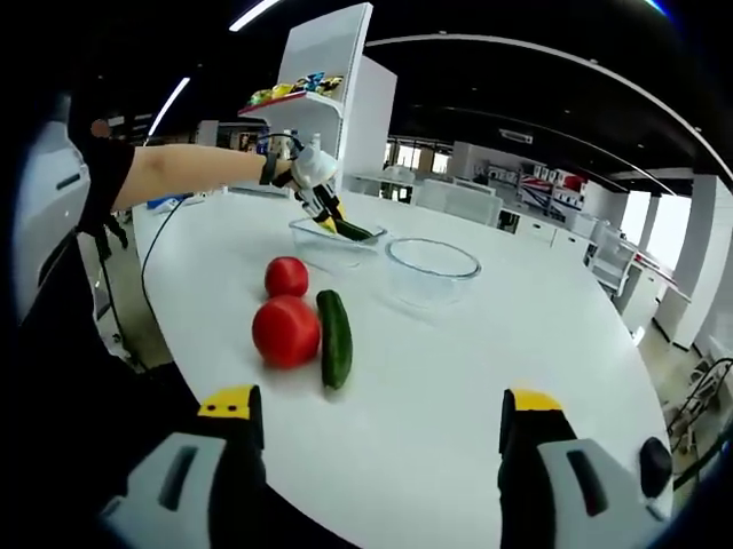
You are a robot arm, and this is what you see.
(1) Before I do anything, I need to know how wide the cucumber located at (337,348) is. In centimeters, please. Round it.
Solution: About 3cm, judging by the image.
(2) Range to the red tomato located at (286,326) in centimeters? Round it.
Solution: Its depth is about 22cm.
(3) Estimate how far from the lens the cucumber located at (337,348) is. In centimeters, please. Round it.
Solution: It's 24cm away.
